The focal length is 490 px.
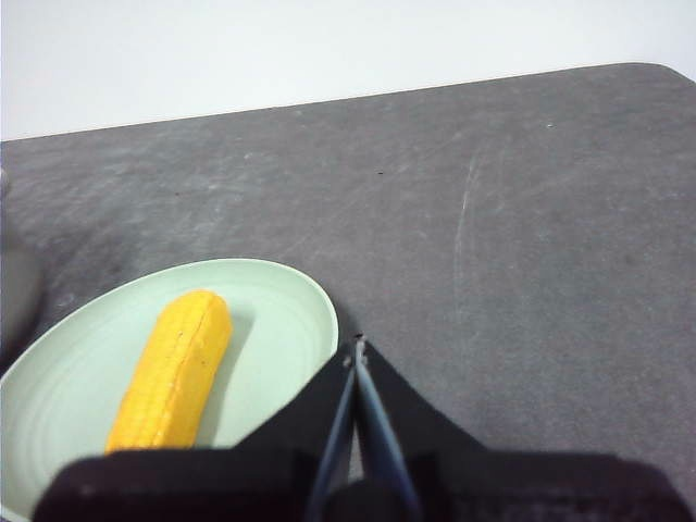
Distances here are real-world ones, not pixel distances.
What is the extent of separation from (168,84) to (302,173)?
366mm

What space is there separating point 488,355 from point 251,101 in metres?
0.622

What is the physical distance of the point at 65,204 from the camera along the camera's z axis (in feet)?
1.857

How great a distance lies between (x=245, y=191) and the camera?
0.526 metres

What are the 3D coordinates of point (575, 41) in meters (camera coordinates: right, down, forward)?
(0.307, -0.306, 0.691)

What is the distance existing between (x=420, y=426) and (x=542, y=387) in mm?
199

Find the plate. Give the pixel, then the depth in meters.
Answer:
(295, 314), 0.326 meters

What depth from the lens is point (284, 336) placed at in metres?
0.317

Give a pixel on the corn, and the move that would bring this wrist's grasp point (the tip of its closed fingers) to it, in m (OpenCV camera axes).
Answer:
(175,369), offset (-0.094, 0.031, 0.122)

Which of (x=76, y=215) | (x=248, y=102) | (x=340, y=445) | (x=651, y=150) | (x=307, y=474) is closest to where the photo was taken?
(x=307, y=474)

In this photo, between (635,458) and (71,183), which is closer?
(635,458)

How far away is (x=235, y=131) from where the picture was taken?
27.79 inches

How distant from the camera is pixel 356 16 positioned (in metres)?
0.693

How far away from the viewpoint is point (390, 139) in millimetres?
588

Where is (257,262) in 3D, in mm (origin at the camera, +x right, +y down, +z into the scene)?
(-73, 2, 356)

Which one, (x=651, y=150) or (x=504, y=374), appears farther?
(x=651, y=150)

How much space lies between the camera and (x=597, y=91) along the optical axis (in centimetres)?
61.7

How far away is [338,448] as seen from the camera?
96 mm

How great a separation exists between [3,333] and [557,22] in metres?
0.724
